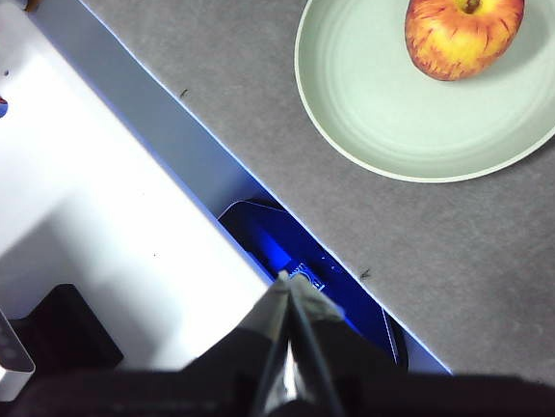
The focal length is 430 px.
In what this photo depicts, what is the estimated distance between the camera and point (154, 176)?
1.235ft

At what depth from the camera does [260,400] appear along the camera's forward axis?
8.2 centimetres

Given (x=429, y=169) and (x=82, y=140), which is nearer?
(x=429, y=169)

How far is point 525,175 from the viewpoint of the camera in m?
0.288

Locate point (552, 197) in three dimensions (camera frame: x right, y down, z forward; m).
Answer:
(0.181, -0.007, 0.282)

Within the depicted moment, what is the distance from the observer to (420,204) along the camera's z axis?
12.08 inches

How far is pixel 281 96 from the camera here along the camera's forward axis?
1.146 feet

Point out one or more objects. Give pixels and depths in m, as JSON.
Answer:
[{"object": "apple", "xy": [465, 22], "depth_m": 0.249}, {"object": "plate", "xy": [389, 118], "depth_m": 0.320}, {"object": "white box", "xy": [82, 215], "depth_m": 0.394}]

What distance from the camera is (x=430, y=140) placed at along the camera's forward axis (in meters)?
0.309

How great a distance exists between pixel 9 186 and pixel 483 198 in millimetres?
418

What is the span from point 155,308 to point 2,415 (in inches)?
4.72

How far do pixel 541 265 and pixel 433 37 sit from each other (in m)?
0.162

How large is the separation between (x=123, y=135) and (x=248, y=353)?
1.130ft

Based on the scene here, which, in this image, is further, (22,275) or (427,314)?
(22,275)

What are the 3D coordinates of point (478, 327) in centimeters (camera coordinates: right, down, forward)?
(13.3, 7.9, 28.7)

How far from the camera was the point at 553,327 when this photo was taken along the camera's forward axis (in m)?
0.274

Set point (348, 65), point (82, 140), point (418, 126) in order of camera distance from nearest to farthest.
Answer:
point (418, 126) → point (348, 65) → point (82, 140)

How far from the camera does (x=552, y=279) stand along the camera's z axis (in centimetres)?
27.7
